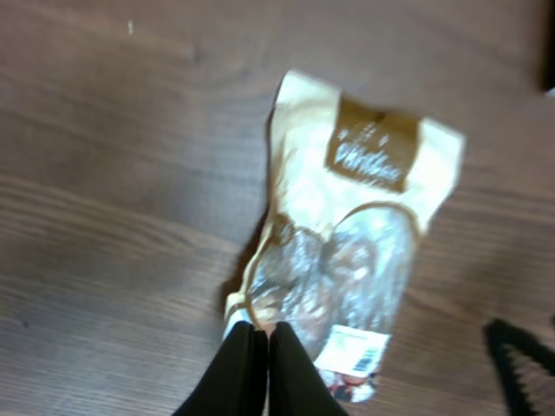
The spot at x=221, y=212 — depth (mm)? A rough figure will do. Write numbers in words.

Two hundred seventy-four millimetres.

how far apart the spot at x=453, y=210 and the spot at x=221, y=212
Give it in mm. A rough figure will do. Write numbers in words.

One hundred ninety-six millimetres.

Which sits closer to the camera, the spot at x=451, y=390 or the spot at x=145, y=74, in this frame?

The spot at x=145, y=74.

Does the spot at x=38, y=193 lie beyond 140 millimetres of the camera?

Yes.

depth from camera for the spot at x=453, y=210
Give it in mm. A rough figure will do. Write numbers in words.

Three hundred twenty-four millimetres.

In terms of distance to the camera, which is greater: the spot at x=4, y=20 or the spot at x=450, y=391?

The spot at x=450, y=391.

